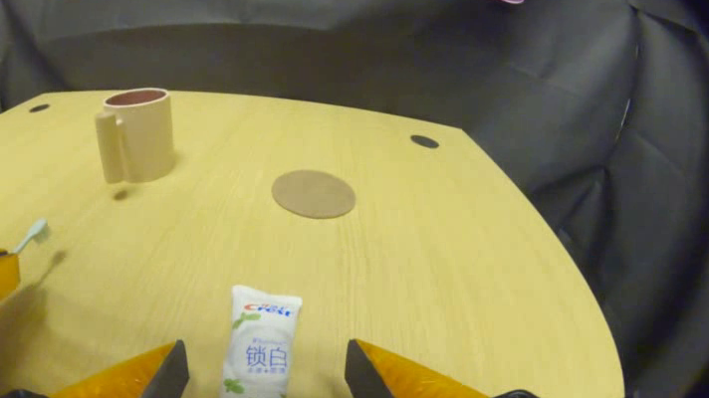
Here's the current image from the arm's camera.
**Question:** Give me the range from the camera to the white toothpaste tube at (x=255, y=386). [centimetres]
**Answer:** 14

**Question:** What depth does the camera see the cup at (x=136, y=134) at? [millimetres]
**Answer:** 258

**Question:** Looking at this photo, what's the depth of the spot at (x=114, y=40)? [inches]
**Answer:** 19

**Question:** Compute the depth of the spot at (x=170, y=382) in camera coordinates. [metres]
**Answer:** 0.10

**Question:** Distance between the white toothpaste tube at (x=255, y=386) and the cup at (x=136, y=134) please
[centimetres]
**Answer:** 28

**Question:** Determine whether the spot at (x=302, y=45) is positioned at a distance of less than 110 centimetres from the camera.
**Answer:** Yes

